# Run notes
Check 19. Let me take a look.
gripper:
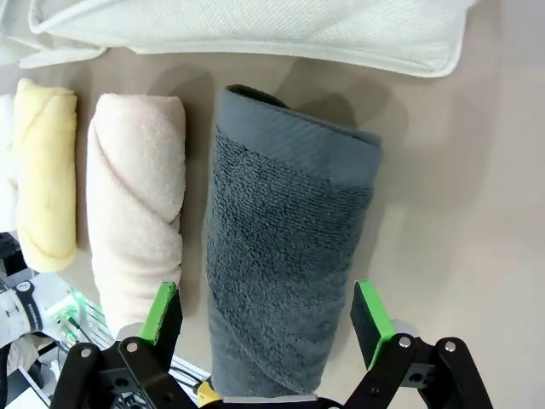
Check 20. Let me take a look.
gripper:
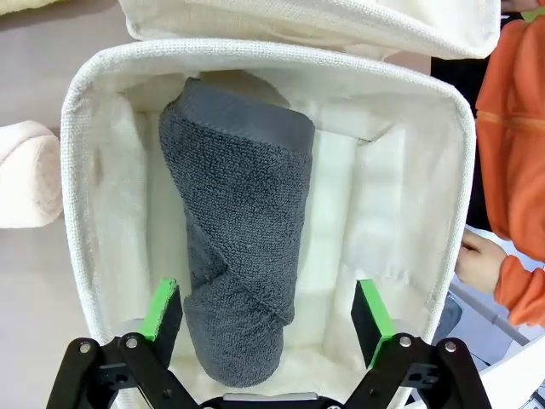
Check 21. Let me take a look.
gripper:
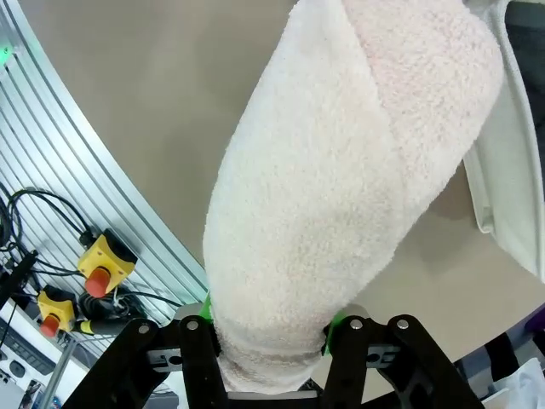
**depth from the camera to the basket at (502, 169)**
about 22 cm

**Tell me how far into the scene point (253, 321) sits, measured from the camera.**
about 11 cm

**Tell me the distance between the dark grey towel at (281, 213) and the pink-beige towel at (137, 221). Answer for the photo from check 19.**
about 12 cm

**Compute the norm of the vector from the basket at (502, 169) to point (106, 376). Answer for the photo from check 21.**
about 31 cm

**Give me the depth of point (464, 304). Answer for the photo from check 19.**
about 18 cm

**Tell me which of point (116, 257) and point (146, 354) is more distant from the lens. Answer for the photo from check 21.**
point (116, 257)

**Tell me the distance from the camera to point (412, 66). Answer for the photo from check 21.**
about 7 cm

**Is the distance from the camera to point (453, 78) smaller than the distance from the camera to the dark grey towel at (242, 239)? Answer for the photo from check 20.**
no

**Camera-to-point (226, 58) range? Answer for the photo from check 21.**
about 24 cm

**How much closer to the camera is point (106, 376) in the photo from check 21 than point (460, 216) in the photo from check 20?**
10 cm

